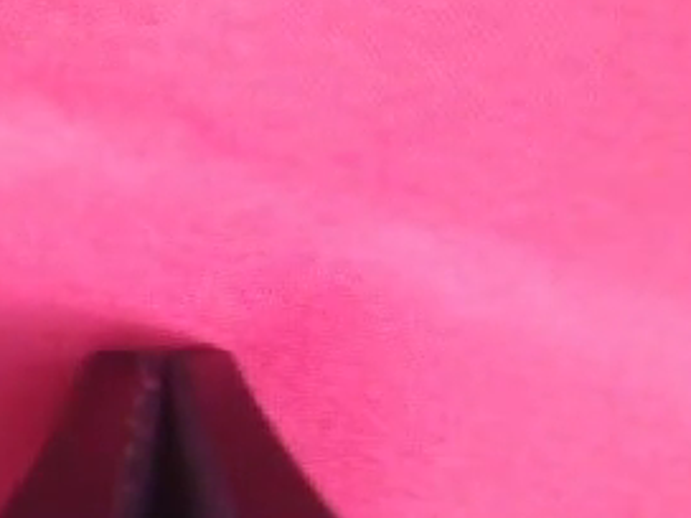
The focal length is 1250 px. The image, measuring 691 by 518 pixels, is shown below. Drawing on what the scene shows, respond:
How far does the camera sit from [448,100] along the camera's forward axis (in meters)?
0.111

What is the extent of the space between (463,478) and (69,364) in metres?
0.041

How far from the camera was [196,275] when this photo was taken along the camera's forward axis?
111mm

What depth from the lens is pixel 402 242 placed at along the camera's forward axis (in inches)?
4.56

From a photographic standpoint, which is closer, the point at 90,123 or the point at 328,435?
the point at 90,123

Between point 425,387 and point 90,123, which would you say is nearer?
point 90,123

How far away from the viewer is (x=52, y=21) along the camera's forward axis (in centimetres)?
9.7

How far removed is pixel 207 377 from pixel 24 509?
2.6 centimetres

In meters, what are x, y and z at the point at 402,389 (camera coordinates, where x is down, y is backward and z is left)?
(0.012, -0.123, -0.005)

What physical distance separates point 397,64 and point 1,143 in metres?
0.034

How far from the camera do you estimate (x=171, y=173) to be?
0.348 feet

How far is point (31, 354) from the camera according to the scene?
0.109m

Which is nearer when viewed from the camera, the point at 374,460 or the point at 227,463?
the point at 227,463

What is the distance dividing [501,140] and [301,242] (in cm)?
2.0

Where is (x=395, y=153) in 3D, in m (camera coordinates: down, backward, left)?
(-0.009, -0.112, -0.004)

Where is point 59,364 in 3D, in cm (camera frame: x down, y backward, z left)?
(0.9, -11.0, 2.5)

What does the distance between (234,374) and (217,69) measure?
2.7cm

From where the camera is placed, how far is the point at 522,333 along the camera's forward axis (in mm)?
124

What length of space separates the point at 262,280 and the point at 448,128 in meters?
0.021

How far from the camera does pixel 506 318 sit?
0.123m

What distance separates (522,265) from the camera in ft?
0.395
